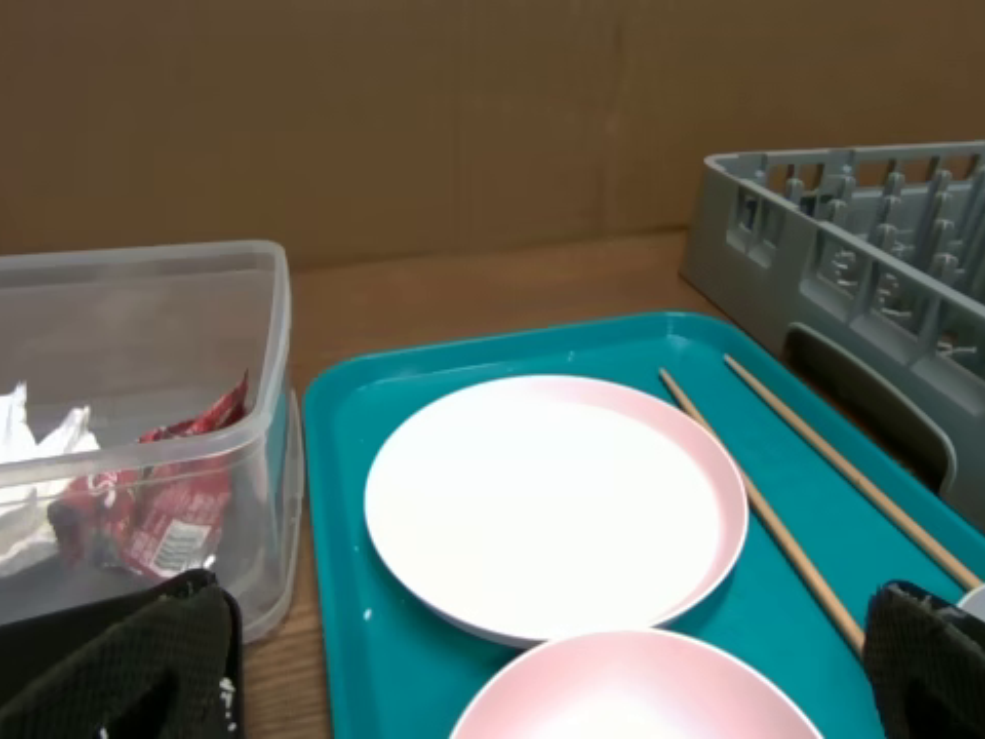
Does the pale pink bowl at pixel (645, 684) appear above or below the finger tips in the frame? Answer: Below.
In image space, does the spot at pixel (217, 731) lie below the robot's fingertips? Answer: Yes.
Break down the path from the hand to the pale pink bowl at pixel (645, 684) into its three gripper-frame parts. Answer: Right: 33 mm, down: 124 mm, forward: 87 mm.
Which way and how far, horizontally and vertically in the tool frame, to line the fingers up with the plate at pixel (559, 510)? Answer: Right: 5 mm, down: 141 mm.
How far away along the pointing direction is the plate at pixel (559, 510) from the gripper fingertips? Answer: About 203 mm.
